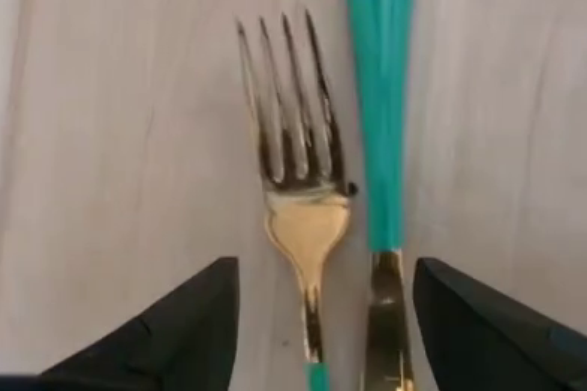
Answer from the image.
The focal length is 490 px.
With respect to the fingers, the teal handle at <373, 6> is located on the right.
From the end effector fingertips to the teal-handled fork at <306, 188> it is 3.4 cm.
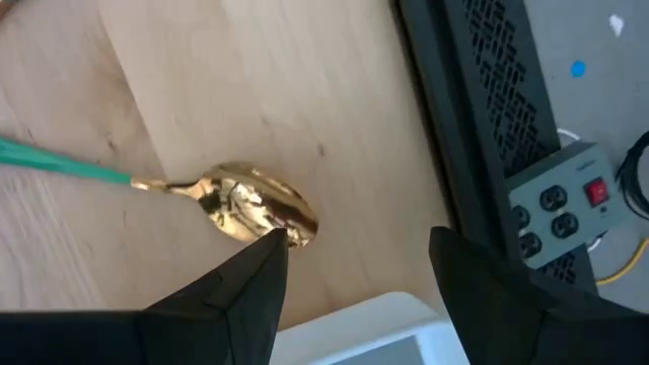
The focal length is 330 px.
With respect to the fingers, the spoon at <250, 203> is located on the left.
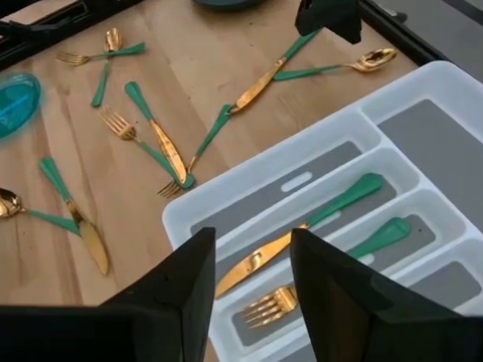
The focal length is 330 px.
With respect to the fingers, the knife at <89, 234> is located on the left.
